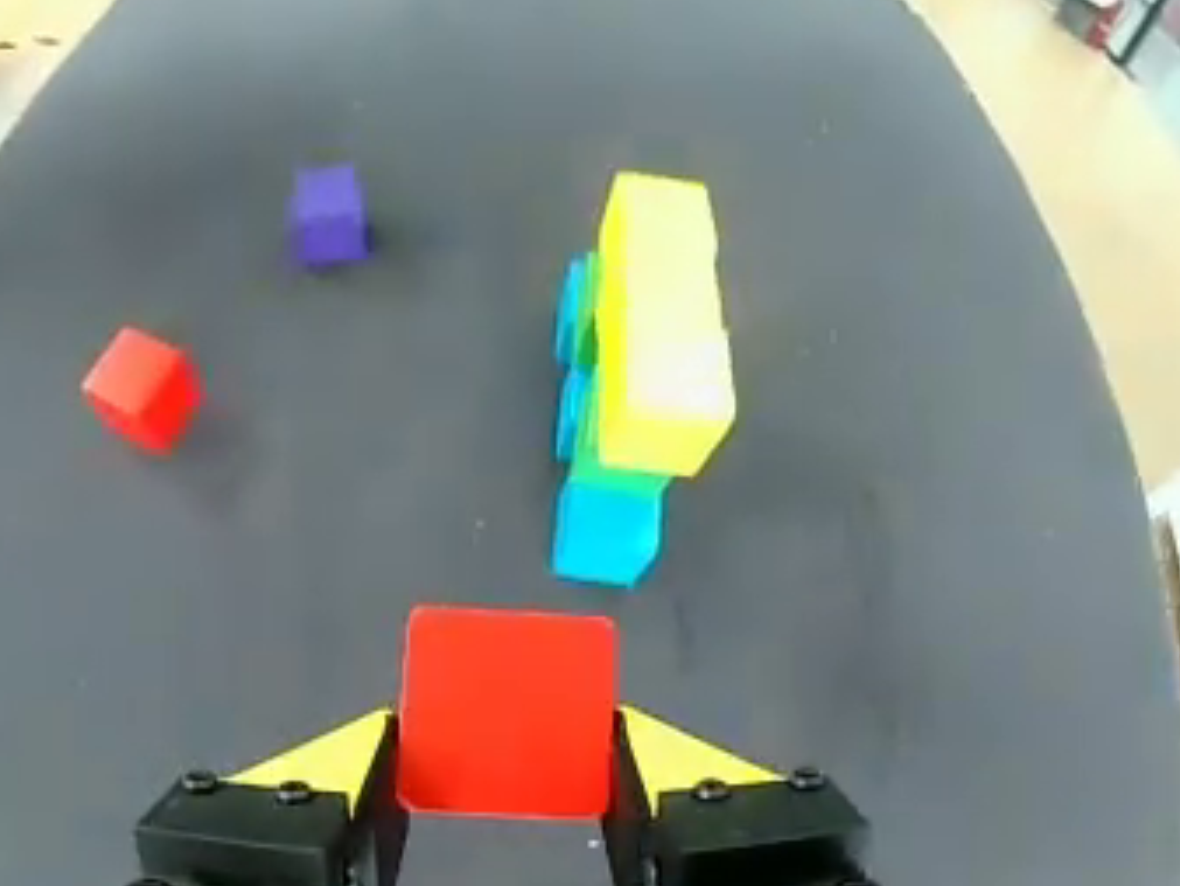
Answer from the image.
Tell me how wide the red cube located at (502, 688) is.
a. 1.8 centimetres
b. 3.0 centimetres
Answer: b.
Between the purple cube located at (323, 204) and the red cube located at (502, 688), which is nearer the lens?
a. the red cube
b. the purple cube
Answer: a.
